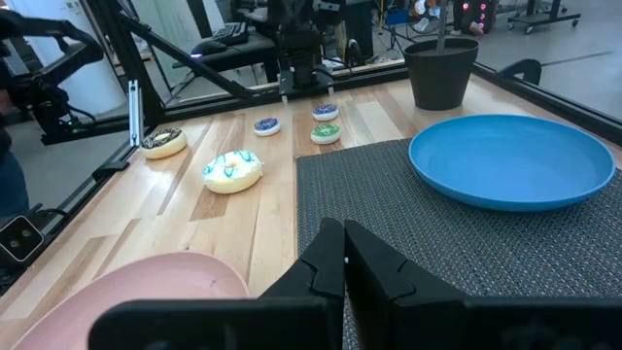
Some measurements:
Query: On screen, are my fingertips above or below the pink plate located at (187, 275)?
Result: above
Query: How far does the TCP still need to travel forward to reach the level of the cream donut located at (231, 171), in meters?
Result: 0.307 m
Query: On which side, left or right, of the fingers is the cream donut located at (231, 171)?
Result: left
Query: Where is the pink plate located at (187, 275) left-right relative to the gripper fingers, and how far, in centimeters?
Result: left 12.9 cm
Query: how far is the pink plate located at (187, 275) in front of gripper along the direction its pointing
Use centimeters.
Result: 15.4 cm
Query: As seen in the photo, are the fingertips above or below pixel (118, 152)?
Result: below
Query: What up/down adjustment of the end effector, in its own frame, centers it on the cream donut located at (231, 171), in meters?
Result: down 0.086 m
